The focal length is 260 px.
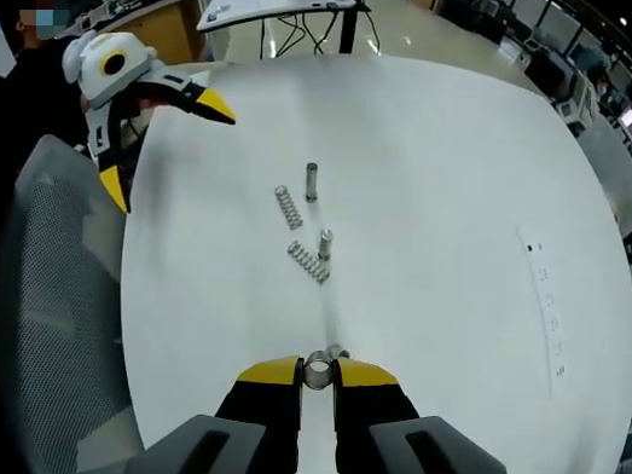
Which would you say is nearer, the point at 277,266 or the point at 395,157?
the point at 277,266

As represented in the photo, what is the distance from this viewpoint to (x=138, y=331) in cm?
23.3

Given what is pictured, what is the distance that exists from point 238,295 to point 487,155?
0.452 m

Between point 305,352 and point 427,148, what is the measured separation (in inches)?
13.15

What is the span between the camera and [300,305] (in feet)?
0.847

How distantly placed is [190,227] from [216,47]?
7.188ft

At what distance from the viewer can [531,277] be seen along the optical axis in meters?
0.280

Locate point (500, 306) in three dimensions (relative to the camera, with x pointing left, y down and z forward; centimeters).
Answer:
(-24.3, 8.8, 26.3)

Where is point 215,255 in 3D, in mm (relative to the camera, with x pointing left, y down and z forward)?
(114, 21, 275)

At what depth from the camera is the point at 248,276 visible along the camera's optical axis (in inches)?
10.52

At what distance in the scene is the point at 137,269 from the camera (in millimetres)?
263

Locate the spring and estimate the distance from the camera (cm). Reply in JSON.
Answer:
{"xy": [318, 371], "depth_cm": 11.6}

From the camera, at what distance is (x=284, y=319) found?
251 mm

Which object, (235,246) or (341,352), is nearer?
(341,352)

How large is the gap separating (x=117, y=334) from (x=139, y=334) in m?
0.069

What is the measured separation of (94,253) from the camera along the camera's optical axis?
0.249m

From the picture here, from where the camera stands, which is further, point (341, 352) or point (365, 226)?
point (365, 226)

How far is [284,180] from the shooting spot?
1.038 ft
